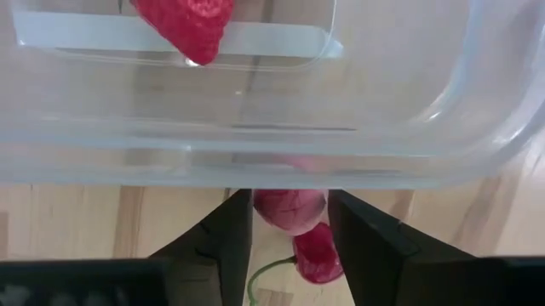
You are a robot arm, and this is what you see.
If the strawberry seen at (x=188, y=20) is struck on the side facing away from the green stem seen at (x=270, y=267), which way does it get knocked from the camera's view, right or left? right
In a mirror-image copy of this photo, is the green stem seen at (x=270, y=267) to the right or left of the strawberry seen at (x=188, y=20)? left
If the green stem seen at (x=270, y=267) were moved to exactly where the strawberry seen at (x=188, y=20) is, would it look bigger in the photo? yes
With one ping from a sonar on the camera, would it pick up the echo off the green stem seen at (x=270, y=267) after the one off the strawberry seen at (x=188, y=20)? yes
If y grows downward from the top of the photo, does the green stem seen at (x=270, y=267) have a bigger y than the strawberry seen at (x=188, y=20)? yes
